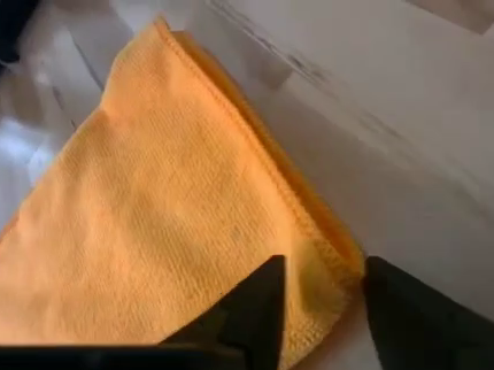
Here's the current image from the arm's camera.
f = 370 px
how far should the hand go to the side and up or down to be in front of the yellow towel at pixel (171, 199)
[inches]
left by 2.6, up by 0.1

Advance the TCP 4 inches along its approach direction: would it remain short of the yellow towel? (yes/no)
No.

